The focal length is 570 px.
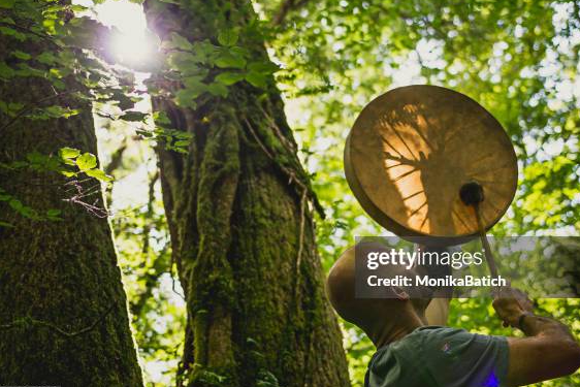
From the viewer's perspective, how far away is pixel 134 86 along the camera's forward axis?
2.93 meters

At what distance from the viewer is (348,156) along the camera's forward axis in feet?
8.30

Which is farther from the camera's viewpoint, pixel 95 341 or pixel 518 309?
pixel 95 341

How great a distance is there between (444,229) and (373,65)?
667 centimetres

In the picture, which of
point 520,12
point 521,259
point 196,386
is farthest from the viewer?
point 520,12

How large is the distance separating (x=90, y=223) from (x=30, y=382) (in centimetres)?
86

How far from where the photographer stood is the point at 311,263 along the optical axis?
377 centimetres

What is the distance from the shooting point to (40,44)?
11.2 ft

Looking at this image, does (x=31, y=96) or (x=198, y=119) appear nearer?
(x=31, y=96)

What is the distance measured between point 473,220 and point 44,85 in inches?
101

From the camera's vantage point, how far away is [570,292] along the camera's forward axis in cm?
358

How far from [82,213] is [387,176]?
1616mm

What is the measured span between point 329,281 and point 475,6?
602cm

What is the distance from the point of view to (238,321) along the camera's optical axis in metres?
3.39

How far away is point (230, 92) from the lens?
4497 mm

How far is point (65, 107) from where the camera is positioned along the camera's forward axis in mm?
3158

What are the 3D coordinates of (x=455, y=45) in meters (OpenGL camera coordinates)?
(2.33, 2.07, -7.97)

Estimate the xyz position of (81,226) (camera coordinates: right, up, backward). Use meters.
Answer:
(-1.09, -0.17, -2.97)

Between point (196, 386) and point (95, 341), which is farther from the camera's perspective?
point (196, 386)

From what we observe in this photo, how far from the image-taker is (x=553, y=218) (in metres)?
5.97

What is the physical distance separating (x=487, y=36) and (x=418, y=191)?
6457mm

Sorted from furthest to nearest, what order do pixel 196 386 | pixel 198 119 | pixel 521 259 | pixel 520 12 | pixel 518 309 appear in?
1. pixel 520 12
2. pixel 521 259
3. pixel 198 119
4. pixel 196 386
5. pixel 518 309

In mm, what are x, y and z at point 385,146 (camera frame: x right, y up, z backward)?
(445, 221, -2644)
